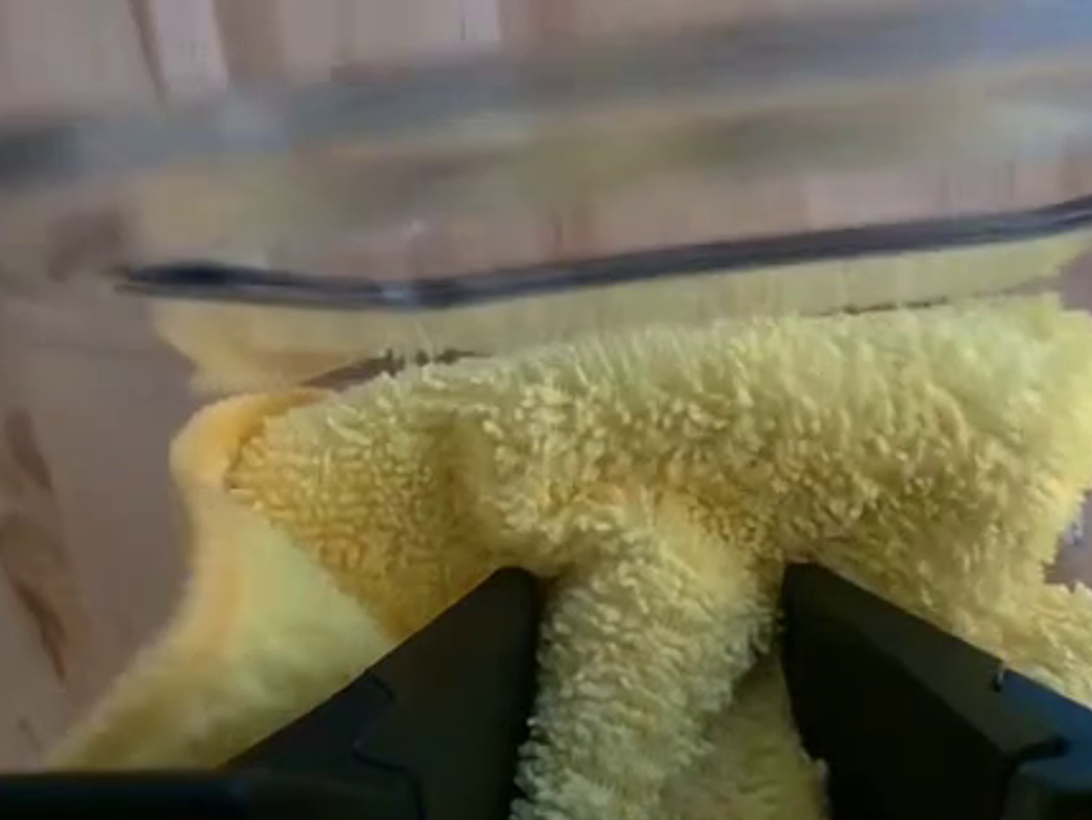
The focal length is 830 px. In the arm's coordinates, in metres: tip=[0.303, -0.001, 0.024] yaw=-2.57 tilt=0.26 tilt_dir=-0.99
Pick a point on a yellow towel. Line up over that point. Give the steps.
Yellow towel: at (782, 485)
Spot straight below the gripper: (668, 599)
Error right in the picture ≈ 0.015 m
Error up in the picture ≈ 0.015 m
Picture right, in the arm's axes = (cos(yaw), sin(yaw)) = (cos(-2.57), sin(-2.57)) = (-0.841, -0.541)
Picture up, in the arm's axes = (-sin(yaw), cos(yaw)) = (0.541, -0.841)
Move = error right × picture right + error up × picture up = 0.015 × (-0.841, -0.541) + 0.015 × (0.541, -0.841) = (-0.004, -0.021) m
Goal = tip + move = (0.303, -0.001) + (-0.004, -0.021) = (0.299, -0.022) m
Length of the move = √((-0.004)² + (-0.021)²) = 0.021 m
Lined up before moving (within 0.02 m)? 0.021 ≥ 0.02, so no
